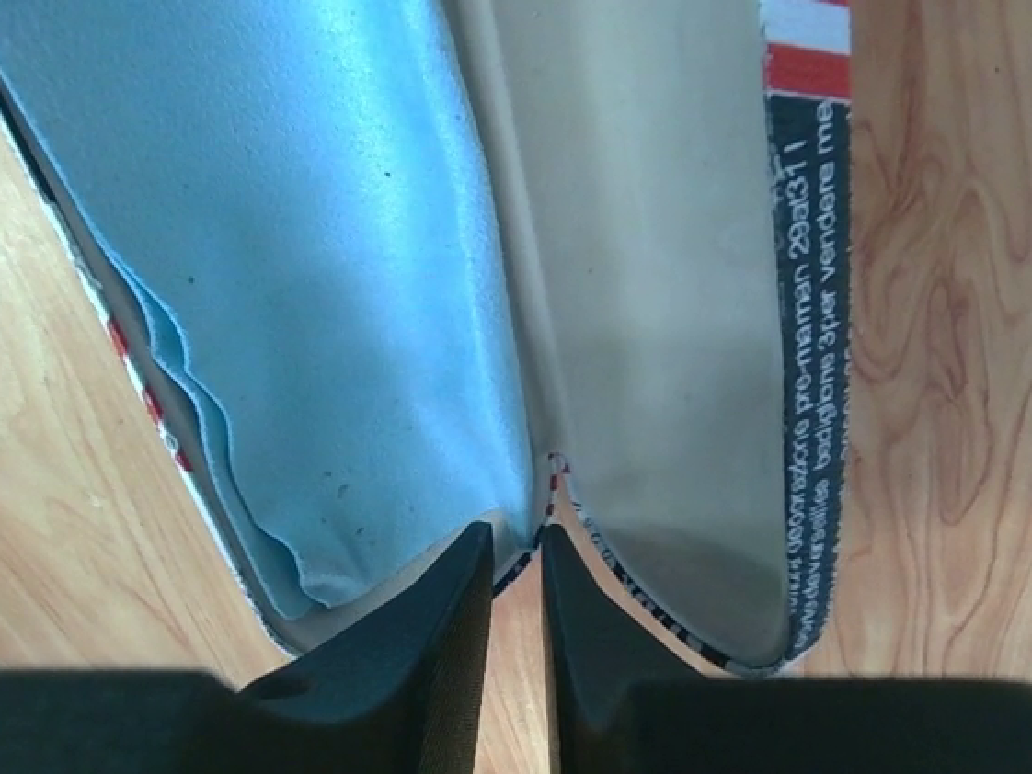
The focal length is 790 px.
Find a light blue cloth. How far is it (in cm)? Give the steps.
Pixel: (252, 124)
Opposite edges: (144, 305), (488, 191)
Size in pixels = sqrt((488 - 144)**2 + (305 - 191)**2) = 362 px
Physical size ~ 5.4 cm
Distance from the camera = focal length * physical size / size in pixels = 790 * 5.4 / 362 = 11.8 cm
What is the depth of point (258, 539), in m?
0.127
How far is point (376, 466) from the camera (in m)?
0.140
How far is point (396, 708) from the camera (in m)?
0.064
